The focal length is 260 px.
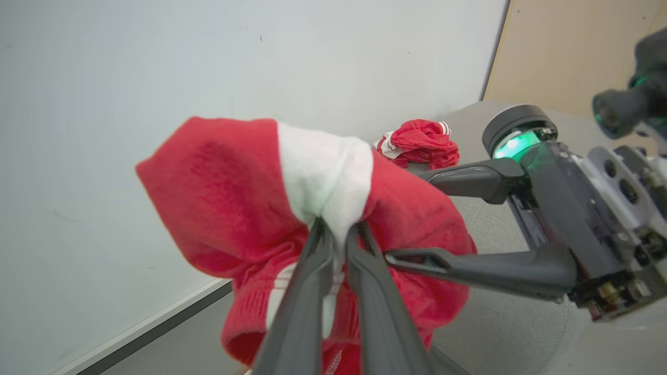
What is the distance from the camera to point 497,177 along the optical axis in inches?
5.43

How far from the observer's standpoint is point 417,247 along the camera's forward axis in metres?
0.113

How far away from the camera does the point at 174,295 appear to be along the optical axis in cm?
59.6

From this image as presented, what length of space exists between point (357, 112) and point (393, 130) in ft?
0.805

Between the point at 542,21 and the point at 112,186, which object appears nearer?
the point at 112,186

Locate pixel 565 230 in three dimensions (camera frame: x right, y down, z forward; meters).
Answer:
(0.106, 0.014, 0.113)

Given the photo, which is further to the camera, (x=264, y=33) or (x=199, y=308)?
(x=199, y=308)

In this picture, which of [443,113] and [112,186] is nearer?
[112,186]

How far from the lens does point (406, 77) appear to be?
2.985ft

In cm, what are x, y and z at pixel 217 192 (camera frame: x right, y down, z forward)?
(-4.3, -0.3, 9.4)

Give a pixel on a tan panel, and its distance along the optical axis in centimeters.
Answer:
(573, 47), 100.7 centimeters

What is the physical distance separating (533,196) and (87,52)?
0.549m

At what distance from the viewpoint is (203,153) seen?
8.8 cm

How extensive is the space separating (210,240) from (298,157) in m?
0.047

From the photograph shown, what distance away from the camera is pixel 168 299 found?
0.585 m

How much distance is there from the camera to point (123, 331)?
53.4cm

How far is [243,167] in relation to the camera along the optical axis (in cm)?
9.1

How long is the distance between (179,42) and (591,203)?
1.825 ft
